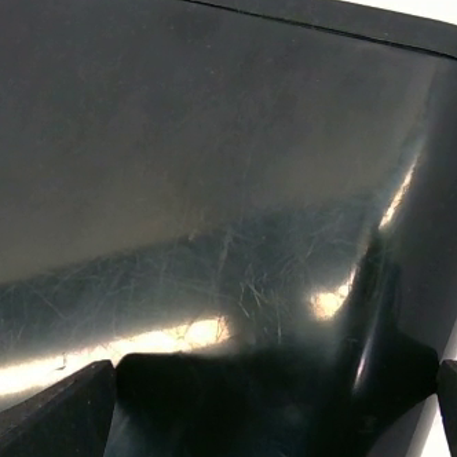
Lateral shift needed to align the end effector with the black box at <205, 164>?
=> 0.7 inches left.
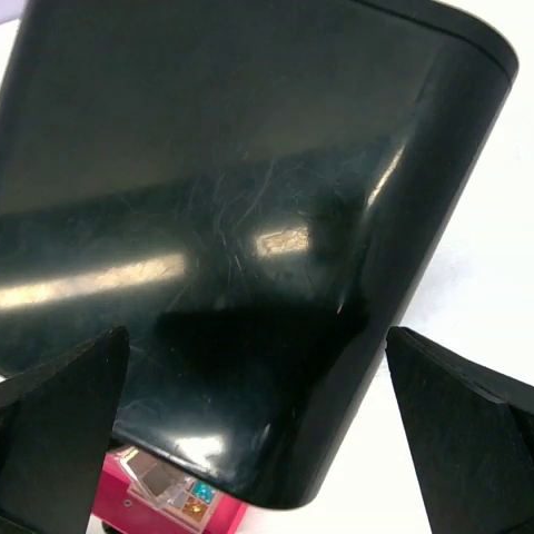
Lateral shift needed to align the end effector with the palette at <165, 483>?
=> 2.7 inches left.
